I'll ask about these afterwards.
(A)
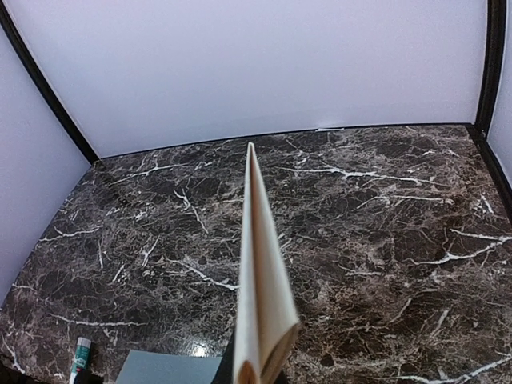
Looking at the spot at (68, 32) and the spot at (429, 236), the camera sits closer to the spot at (429, 236).
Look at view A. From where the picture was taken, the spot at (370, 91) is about 0.518 m away.
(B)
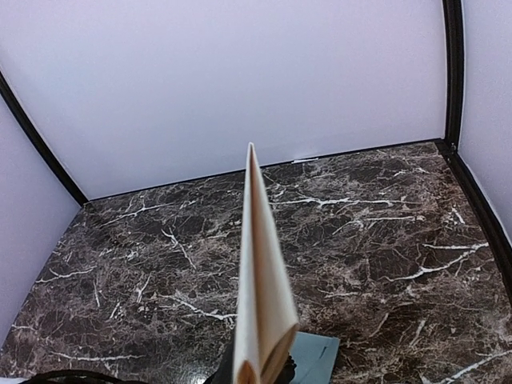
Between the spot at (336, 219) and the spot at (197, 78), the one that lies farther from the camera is the spot at (197, 78).
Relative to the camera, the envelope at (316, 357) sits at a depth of 0.304 m.
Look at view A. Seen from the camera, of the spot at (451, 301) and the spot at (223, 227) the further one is the spot at (223, 227).
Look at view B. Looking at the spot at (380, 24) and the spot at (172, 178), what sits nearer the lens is the spot at (380, 24).
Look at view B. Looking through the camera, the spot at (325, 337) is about 0.322 m away.
